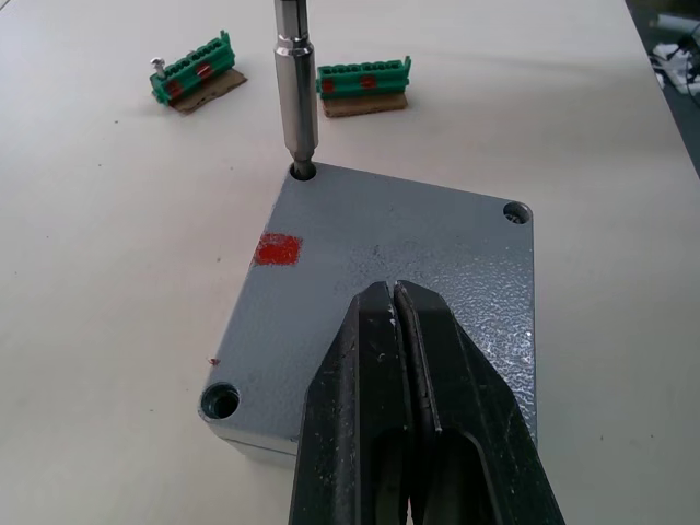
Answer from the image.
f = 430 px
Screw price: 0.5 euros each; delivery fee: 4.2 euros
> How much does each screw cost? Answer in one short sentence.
Each screw costs 0.5 euros.
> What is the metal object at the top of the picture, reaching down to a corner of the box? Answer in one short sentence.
It is the shaft of a screwdriver tool.
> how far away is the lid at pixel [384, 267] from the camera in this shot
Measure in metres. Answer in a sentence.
The picture puts the lid at pixel [384, 267] at a depth of 0.106 metres.
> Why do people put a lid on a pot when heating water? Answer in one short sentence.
A lid keeps the heat in so the water boils faster.
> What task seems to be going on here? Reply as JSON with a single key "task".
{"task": "driving a screw at the corner of a grey box"}
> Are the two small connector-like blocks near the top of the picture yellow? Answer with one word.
No
